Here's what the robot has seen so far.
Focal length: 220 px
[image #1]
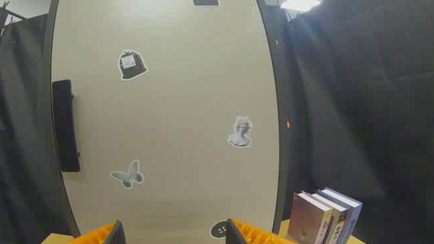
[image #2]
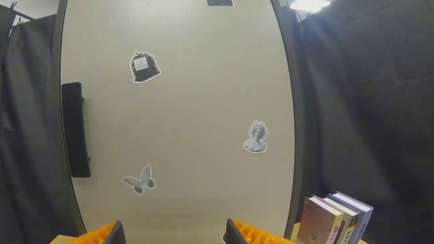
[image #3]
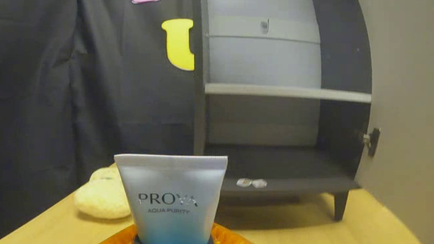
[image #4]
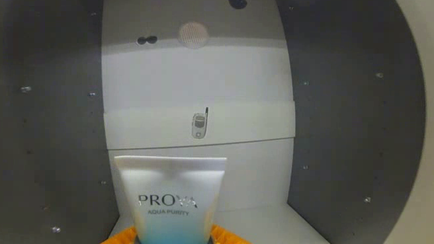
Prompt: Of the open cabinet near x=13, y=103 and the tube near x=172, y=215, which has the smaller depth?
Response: tube

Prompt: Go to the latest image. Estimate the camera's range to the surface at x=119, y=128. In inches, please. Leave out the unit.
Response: 13.6

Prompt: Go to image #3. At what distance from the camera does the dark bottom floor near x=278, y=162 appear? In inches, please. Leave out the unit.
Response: 19.3

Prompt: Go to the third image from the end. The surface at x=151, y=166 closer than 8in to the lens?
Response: no

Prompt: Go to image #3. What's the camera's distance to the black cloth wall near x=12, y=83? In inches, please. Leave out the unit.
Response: 21.0

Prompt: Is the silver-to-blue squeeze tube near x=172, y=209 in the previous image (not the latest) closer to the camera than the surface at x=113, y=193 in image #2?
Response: yes

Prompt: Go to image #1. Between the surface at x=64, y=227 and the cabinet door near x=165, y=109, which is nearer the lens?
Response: cabinet door near x=165, y=109

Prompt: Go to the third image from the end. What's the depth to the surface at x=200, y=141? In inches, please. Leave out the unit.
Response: 11.9

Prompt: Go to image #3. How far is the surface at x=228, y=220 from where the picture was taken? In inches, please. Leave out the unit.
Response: 17.3

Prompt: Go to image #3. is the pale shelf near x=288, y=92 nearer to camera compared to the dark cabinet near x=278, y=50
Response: yes

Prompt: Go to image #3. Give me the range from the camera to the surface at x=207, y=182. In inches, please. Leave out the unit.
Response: 3.7

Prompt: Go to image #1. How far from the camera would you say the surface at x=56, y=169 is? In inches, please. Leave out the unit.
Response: 10.4

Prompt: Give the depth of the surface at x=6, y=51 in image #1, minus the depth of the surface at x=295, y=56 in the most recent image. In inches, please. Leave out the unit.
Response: 18.4

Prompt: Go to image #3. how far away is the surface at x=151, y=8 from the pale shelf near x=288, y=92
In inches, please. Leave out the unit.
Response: 36.2

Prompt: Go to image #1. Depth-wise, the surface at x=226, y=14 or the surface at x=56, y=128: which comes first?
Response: surface at x=56, y=128

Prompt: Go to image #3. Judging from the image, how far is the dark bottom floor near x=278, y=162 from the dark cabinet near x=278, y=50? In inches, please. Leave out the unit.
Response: 14.6

